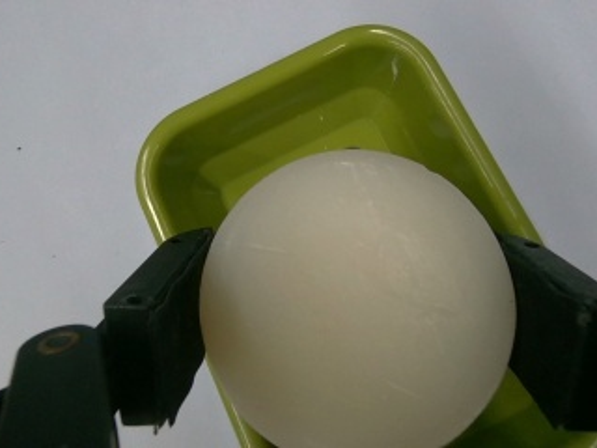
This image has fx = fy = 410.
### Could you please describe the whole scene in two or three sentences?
A pale, rounded object is positioned between two dark gripper fingers that come in from the left and right. Beneath it is a glossy green tray with rounded corners, resting on a plain, light-coloured surface.

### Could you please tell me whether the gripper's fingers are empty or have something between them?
The gripper's fingers have a rounded object between them.

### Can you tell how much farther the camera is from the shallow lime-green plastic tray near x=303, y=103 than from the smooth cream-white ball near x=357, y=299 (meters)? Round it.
The gap is 0.06 m.

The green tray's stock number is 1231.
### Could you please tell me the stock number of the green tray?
The green tray's stock number is 1231.

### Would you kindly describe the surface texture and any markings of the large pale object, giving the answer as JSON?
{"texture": "mostly smooth", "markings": "faint scratches"}

